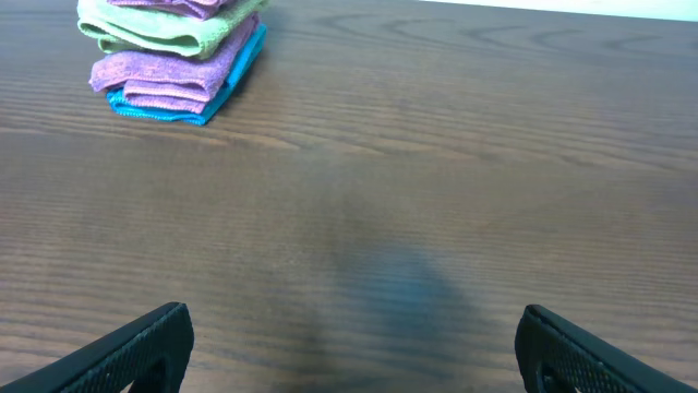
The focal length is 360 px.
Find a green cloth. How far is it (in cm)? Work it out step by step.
Location: (127, 27)
Edge pixels: (80, 30), (232, 30)
Span in the image = 232 − 80 = 152 px
True span ≈ 12.2 cm
Depth = focal length × true span / span in the image = 360 × 12.2 / 152 = 28.9 cm
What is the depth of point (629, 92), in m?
0.41
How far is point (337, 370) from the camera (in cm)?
19.8
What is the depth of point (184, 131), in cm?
31.6
